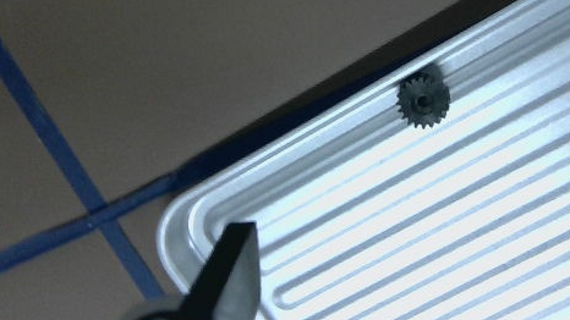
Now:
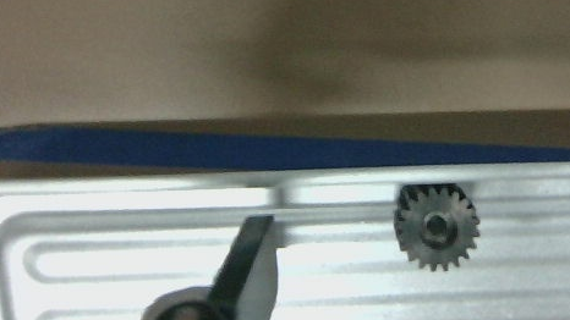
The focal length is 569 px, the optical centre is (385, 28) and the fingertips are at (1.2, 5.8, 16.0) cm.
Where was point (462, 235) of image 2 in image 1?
[438, 101]
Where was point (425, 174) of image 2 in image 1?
[407, 70]
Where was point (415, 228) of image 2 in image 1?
[409, 109]
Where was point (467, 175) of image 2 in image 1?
[429, 59]
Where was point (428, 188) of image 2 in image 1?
[408, 83]
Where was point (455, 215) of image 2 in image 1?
[428, 90]
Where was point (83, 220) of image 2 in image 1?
[242, 197]
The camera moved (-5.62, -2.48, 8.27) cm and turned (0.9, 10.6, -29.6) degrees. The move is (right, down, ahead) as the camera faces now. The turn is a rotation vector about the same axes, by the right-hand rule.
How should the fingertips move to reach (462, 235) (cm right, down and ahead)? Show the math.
In image 1: (438, 101)
Lens distortion: small
With the camera's turn undone = (438, 101) rotated by (-0.9, -10.6, 29.6) degrees = (291, 100)
Disparity in x = 291 − 462 = -171 px
Pixels from centre = 291 − 385 = -94 px
Depth = (focal length × move right − pixels from centre × move ahead) ÷ disparity = (569 × (-5.62) − (-94) × 8.27) ÷ (-171) = (-3197.78 − (-777.38)) ÷ (-171) = -2420.4 ÷ (-171) = 14.2 cm
Right of the camera = (x − centre x) × depth ÷ focal length = (462 − 385) × 14.2 ÷ 569 = 1.9 cm
Down from the camera = (y − centre y) × depth ÷ focal length = (235 − 28) × 14.2 ÷ 569 = 5.2 cm
Offset = (right, down, depth) − fingertips = (1.9, 5.2, 14.2) − (1.2, 5.8, 16.0) = (0.7, -0.6, -1.8) cm
If I closed now, would that point be between the fingertips? yes
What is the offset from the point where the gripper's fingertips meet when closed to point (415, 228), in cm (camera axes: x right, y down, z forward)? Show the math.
In image 1: (409, 109)
Lens distortion: small
With the camera's turn undone = (409, 109) rotated by (-0.9, -10.6, 29.6) degrees = (261, 93)
Disparity in x = 261 − 415 = -154 px
Pixels from centre = 261 − 385 = -124 px
Depth = (focal length × move right − pixels from centre × move ahead) ÷ disparity = (569 × (-5.62) − (-124) × 8.27) ÷ (-154) = (-3197.78 − (-1025.48)) ÷ (-154) = -2172.3 ÷ (-154) = 14.1 cm
Right of the camera = (x − centre x) × depth ÷ focal length = (415 − 385) × 14.1 ÷ 569 = 0.7 cm
Down from the camera = (y − centre y) × depth ÷ focal length = (228 − 28) × 14.1 ÷ 569 = 5.0 cm
Offset = (right, down, depth) − fingertips = (0.7, 5.0, 14.1) − (1.2, 5.8, 16.0) = (-0.5, -0.8, -1.9) cm
If I closed now, would that point be between the fingertips? yes
